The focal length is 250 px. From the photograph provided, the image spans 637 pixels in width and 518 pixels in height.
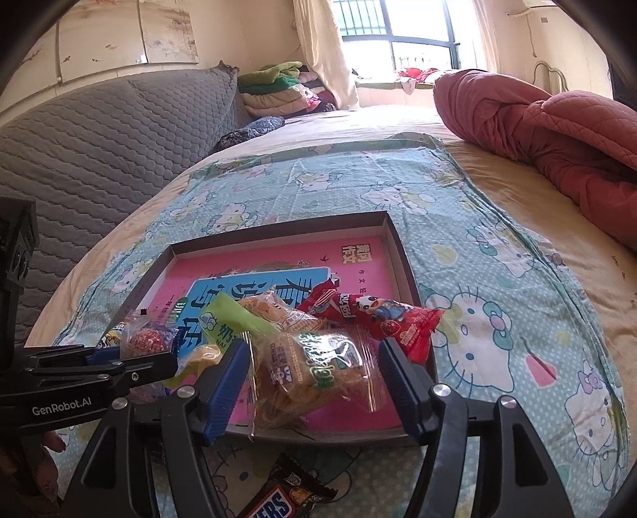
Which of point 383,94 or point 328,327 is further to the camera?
point 383,94

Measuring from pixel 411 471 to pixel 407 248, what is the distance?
216 millimetres

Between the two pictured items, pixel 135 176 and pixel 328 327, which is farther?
pixel 135 176

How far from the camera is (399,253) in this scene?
21.3cm

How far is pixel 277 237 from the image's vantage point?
290mm

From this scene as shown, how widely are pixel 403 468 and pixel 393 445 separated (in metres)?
0.017

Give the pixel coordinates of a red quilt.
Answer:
(557,136)

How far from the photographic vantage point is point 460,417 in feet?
0.190

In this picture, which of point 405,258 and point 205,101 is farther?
point 205,101

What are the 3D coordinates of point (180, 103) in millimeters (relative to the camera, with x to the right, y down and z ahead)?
(-647, -842, 812)

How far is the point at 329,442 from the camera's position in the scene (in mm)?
100

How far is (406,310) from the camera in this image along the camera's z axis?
13.4cm

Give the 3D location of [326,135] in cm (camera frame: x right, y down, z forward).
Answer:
(3.9, -51.0, 76.2)

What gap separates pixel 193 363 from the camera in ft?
0.488

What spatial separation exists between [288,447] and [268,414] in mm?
35

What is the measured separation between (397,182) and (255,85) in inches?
66.01

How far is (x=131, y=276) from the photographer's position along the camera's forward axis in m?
0.323

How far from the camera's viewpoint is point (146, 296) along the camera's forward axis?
0.258 m
